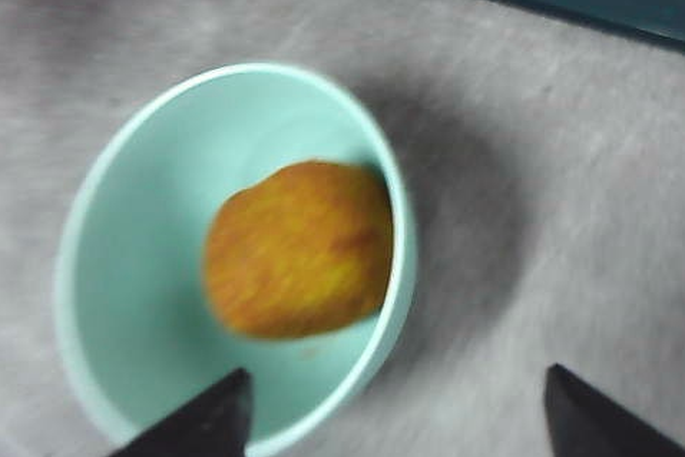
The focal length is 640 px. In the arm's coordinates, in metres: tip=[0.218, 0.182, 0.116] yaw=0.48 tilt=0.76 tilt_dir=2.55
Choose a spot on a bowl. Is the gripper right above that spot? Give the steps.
Bowl: at (141, 235)
Where the gripper would land: (518, 403)
Gap right in the image ≈ -0.123 m
Gap up in the image ≈ 0.056 m
Image right, in the arm's axes = (cos(yaw), sin(yaw)) = (cos(0.48), sin(0.48)) = (0.887, 0.462)
Image up, in the arm's axes = (-sin(yaw), cos(yaw)) = (-0.462, 0.887)
Move = gap right * image right + gap up * image up = -0.123 * (0.887, 0.462) + 0.056 * (-0.462, 0.887) = (-0.135, -0.007) m
New position = tip + move = (0.218, 0.182) + (-0.135, -0.007) = (0.083, 0.175) m
Distance to move = sqrt((-0.135)^2 + (-0.007)^2) = 0.135 m
Lined up (within 0.02 m)? 0.135 >= 0.02, so no
